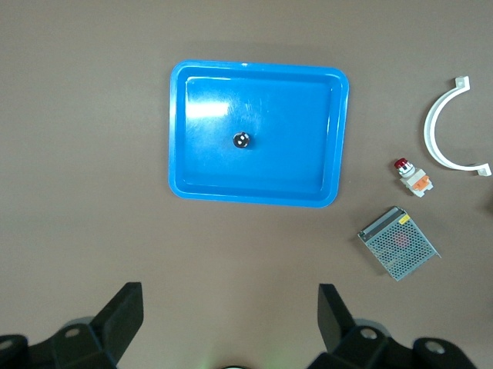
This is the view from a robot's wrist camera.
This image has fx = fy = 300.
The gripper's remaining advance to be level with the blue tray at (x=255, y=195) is forty-four centimetres.
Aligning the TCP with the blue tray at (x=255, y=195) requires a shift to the right.
